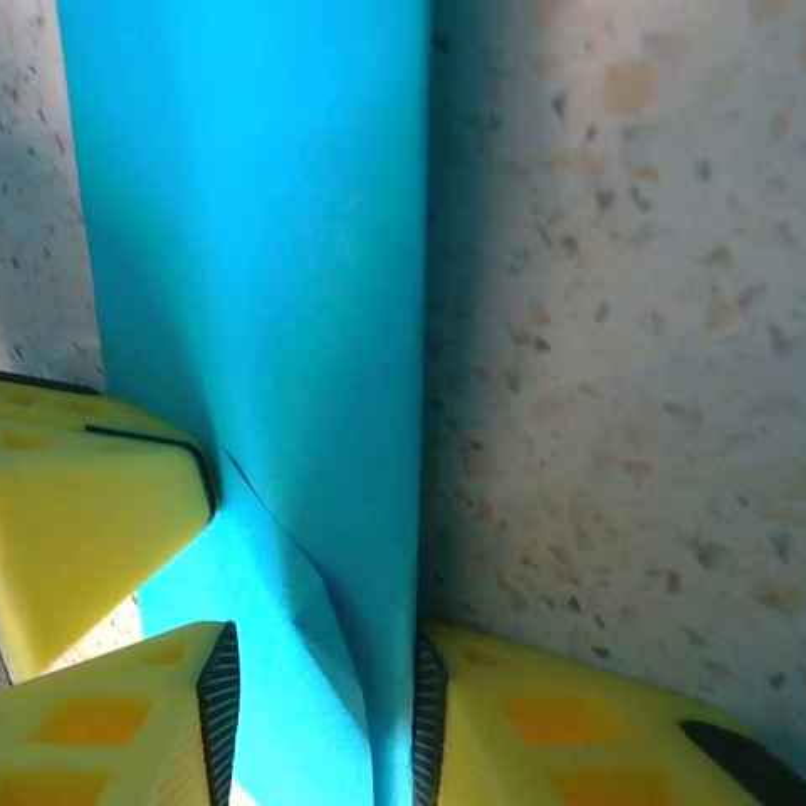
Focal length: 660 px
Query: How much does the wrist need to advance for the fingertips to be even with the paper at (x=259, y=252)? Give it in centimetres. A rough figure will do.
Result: 2
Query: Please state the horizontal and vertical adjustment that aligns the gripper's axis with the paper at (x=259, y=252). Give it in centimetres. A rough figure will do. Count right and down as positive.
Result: [-1, -5]
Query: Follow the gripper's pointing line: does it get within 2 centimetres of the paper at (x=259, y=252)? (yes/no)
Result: No
